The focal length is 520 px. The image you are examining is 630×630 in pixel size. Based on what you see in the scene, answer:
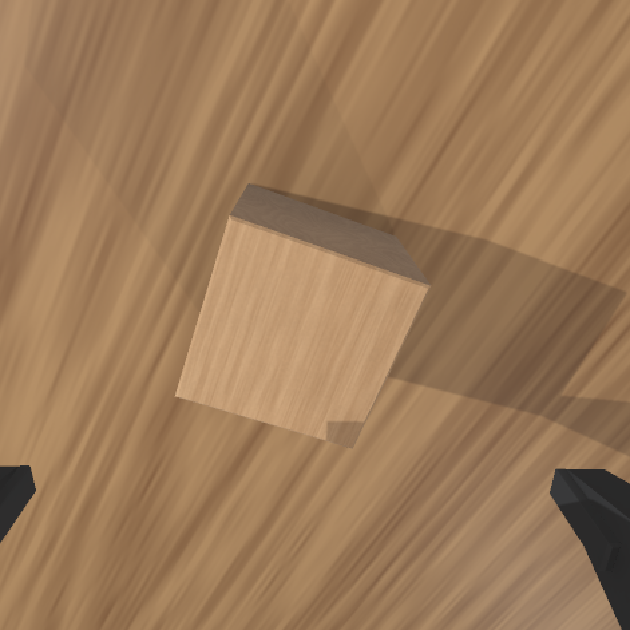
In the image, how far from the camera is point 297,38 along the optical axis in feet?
0.479

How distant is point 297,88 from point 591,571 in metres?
0.231

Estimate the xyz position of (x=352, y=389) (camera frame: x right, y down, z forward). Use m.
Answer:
(0.009, 0.019, 0.132)

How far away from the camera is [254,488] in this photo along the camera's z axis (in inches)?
8.10

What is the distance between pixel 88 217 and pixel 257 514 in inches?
5.17

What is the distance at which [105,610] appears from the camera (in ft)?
0.754

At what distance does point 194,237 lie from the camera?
0.166 meters

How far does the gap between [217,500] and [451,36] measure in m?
0.181

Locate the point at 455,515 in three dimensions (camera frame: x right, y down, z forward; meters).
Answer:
(0.058, 0.083, 0.214)

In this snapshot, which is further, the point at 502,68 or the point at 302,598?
the point at 302,598

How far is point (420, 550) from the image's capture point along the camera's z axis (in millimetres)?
221

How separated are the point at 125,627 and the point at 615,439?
0.227 meters

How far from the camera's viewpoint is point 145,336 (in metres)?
0.179

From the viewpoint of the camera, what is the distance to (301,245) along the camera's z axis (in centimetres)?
11.8

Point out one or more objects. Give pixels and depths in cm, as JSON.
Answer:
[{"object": "block", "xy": [301, 319], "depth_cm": 12.5}]

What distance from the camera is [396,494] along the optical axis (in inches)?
8.22
